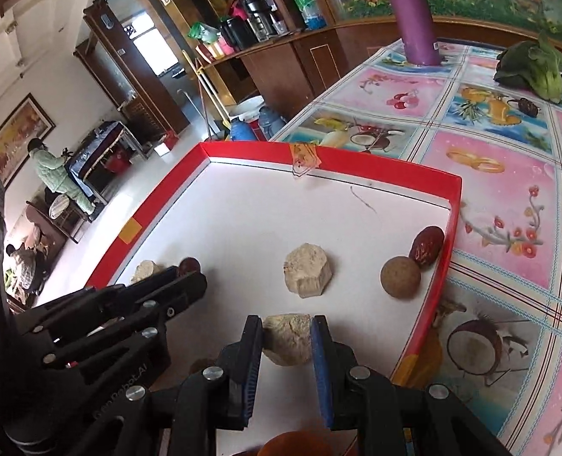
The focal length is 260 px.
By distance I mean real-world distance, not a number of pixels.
The straight-line distance between the spot at pixel (251,64) and the spot at pixel (475,242) is 163.8 cm.
The range from the camera to the spot at pixel (170,83) is 352.9 cm.
Of the spot at pixel (292,150) and the spot at pixel (460,69), the one nearer the lens is the spot at pixel (292,150).
The picture puts the spot at pixel (366,257) at a depth of 15.2 cm.
